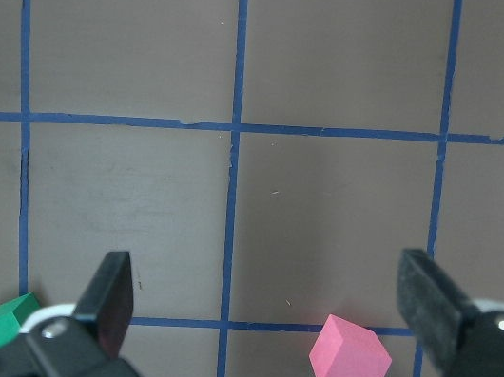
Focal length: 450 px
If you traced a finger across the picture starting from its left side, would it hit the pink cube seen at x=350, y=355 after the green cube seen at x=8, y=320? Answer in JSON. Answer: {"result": "yes"}
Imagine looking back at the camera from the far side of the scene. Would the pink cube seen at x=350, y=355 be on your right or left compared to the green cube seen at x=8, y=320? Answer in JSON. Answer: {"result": "left"}
